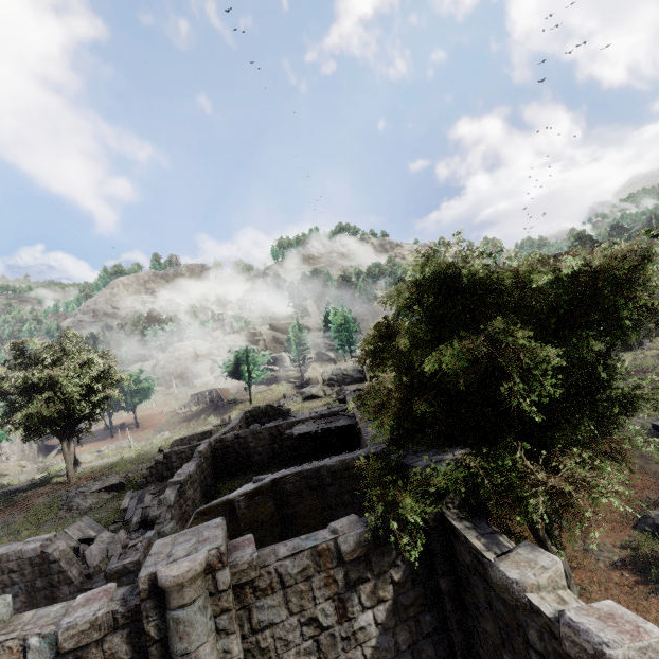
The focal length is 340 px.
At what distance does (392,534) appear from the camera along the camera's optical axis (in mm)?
5900

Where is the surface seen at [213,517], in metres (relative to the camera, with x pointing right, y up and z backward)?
(-4.09, -6.69, -11.82)

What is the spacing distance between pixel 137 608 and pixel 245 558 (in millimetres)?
1741

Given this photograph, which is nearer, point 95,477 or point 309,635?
point 309,635

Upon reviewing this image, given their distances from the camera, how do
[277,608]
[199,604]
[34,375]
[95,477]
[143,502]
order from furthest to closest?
[95,477], [34,375], [143,502], [277,608], [199,604]

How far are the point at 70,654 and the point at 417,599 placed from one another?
5.77 meters

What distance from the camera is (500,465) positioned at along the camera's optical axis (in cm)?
747

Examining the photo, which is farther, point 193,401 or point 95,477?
point 193,401

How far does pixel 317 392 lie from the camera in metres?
46.8

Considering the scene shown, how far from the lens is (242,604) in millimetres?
5693

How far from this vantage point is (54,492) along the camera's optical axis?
75.9ft

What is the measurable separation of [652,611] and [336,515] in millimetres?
8635

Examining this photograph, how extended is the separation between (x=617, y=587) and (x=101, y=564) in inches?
697

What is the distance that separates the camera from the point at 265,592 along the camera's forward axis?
5810 millimetres

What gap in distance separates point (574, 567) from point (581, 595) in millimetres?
1014

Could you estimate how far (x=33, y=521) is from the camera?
63.9 feet

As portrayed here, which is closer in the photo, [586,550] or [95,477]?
[586,550]

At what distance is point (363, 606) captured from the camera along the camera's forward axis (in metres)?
6.18

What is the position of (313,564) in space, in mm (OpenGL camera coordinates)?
(-301, -4283, -6078)

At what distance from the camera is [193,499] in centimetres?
1691

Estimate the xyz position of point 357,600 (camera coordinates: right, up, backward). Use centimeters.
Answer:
(51, -501, -617)

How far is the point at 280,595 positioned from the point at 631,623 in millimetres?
4953

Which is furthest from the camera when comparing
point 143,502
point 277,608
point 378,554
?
point 143,502
